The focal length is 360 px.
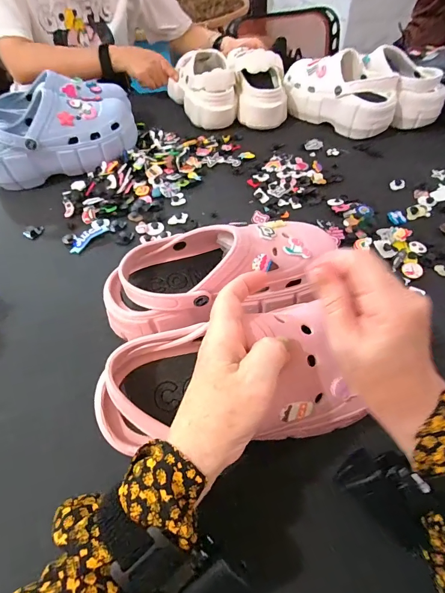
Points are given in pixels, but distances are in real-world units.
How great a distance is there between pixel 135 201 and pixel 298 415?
0.442 metres

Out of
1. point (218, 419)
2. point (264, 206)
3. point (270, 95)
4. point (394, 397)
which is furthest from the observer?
point (270, 95)

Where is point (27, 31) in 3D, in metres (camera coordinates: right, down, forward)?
(-0.442, -0.601, 0.810)

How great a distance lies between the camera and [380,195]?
23.21 inches

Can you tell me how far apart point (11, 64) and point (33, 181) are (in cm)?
39.5

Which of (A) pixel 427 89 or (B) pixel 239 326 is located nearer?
(B) pixel 239 326

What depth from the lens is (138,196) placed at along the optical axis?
1.911ft

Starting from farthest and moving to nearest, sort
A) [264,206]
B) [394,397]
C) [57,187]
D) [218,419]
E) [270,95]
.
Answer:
[270,95] → [57,187] → [264,206] → [394,397] → [218,419]

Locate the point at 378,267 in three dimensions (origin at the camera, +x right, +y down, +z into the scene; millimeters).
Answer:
(98, -18, 225)

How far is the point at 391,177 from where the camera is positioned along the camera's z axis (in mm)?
614

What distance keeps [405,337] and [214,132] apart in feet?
2.126

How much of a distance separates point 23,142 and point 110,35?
574 mm

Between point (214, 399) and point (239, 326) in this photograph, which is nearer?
point (214, 399)

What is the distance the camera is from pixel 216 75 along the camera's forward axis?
684 mm

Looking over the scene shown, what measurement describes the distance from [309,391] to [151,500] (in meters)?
0.135

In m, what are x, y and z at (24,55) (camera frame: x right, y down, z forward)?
(-0.444, -0.543, 0.802)

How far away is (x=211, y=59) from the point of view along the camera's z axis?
29.33 inches

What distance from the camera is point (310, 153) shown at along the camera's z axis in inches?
26.57

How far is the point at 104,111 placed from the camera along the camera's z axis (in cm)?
60.9

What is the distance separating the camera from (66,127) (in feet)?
1.903

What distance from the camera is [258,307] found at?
38.5 cm

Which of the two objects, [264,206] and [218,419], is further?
[264,206]

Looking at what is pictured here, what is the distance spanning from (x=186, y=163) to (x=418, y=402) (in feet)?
1.794
